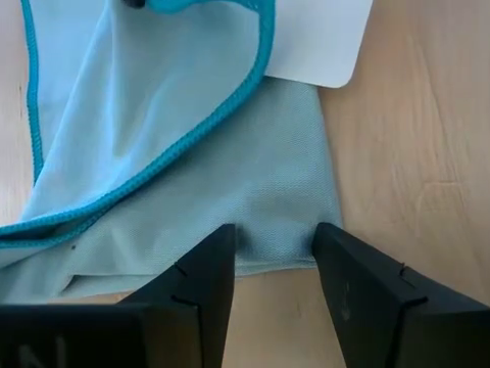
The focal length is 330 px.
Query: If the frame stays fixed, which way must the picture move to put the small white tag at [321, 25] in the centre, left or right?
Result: Left
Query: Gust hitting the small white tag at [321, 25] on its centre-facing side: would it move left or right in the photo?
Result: Right
